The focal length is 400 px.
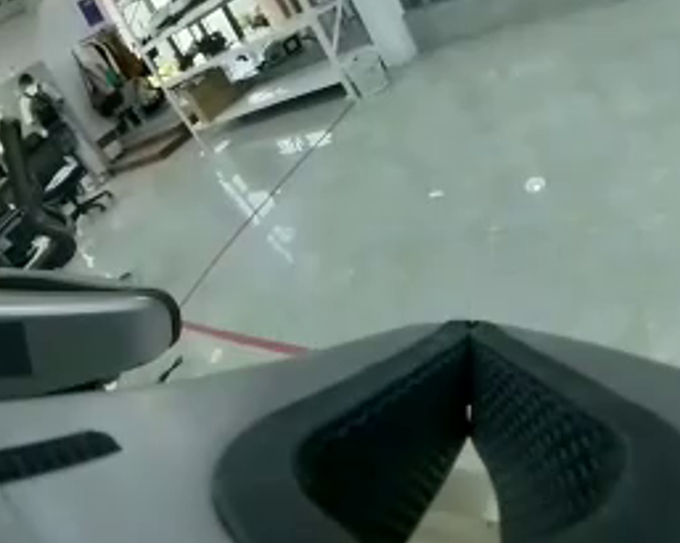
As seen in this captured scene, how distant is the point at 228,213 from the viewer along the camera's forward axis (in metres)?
2.142

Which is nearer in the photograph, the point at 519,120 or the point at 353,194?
the point at 519,120

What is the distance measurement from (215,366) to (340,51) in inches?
92.49

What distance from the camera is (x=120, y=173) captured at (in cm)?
493.9

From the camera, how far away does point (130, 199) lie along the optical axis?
357.9 centimetres

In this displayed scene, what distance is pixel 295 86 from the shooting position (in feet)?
8.912

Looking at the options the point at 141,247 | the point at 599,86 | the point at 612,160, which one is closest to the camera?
the point at 612,160

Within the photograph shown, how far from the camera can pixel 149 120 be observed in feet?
18.660

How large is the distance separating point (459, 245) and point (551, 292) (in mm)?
326

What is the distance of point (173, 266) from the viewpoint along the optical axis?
2033mm

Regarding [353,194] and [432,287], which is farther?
[353,194]

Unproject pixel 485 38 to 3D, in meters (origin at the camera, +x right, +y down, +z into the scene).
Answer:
(0.866, -1.443, 2.098)

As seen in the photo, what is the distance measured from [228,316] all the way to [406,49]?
2131mm

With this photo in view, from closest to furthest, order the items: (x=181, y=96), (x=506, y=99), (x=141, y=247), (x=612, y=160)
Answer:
(x=612, y=160), (x=506, y=99), (x=141, y=247), (x=181, y=96)

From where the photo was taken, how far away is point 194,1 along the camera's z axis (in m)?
2.657

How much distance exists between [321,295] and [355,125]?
46.75 inches

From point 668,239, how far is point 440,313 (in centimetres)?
55.7

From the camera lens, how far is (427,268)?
1092mm

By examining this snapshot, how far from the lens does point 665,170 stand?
77.9 cm

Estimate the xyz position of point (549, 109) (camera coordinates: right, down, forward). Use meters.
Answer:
(0.756, -0.570, 1.245)

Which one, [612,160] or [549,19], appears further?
[549,19]

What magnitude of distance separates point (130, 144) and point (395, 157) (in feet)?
15.953

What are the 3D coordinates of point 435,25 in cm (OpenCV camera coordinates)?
(58.4, -166.5, 233.7)
